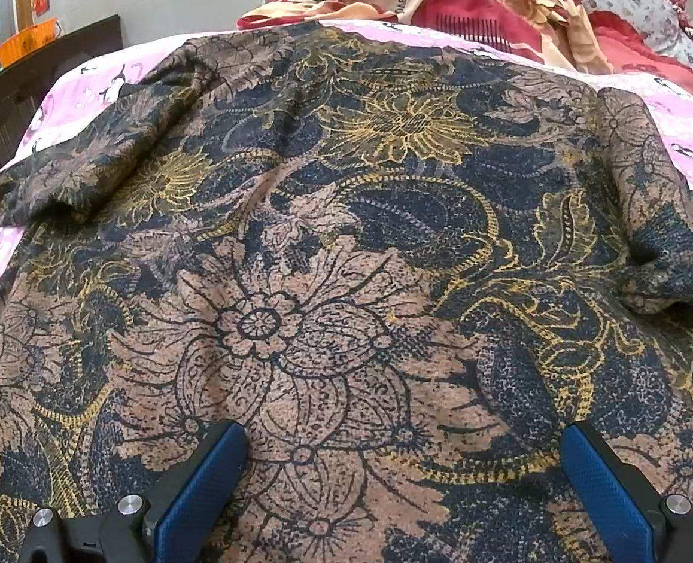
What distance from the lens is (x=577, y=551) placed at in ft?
0.211

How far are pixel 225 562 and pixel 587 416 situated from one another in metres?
0.117

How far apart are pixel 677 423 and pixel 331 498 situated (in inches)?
4.55

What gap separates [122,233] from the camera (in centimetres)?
17.7

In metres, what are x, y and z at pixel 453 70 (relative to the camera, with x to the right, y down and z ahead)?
(0.072, -0.156, 0.229)

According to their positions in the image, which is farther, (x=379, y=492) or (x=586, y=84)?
(x=586, y=84)

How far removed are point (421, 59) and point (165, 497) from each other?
295mm

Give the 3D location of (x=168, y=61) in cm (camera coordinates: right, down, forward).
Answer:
(-17.2, -20.6, 27.0)

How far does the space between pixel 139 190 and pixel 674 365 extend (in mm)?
296

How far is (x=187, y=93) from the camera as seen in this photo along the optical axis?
0.259 metres

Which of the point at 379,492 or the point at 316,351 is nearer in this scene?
the point at 379,492

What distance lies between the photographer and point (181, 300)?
0.452ft

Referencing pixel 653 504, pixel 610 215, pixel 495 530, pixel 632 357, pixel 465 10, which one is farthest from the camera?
pixel 465 10

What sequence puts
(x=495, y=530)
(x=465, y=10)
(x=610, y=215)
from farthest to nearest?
(x=465, y=10) > (x=610, y=215) > (x=495, y=530)

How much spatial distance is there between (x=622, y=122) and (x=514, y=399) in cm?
17.9

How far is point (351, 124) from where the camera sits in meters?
0.205

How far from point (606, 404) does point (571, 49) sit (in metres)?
0.805

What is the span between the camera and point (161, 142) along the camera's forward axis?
0.804ft

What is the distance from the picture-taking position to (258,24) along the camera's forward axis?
0.393 m

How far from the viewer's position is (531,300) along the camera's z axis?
0.125m

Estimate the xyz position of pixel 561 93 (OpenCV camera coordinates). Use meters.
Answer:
(0.148, -0.143, 0.209)

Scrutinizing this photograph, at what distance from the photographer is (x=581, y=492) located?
0.072 metres

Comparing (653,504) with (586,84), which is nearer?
(653,504)
